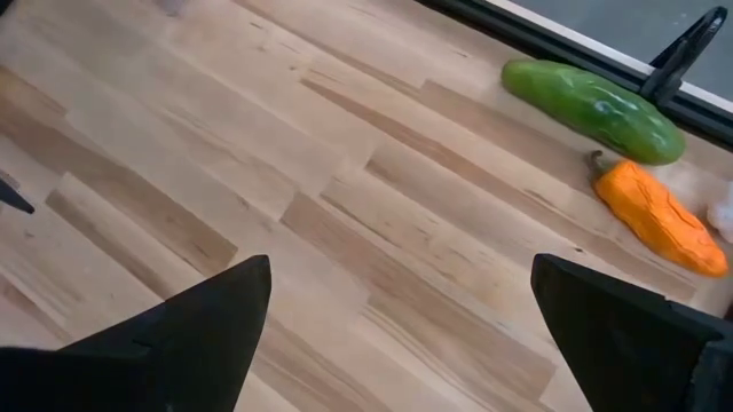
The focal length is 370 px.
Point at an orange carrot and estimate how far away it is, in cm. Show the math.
Pixel: (659, 218)
Endpoints: (636, 237), (674, 197)
Size in pixels = sqrt((674 - 636)**2 + (237 - 197)**2) = 55 px
Physical size ~ 4.3 cm
Distance from the camera = focal length * physical size / size in pixels = 370 * 4.3 / 55 = 28.9 cm
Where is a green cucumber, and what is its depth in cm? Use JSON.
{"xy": [594, 110], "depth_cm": 31.4}
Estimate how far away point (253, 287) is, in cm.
9.3
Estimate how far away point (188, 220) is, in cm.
38.8
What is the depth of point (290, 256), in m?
0.367
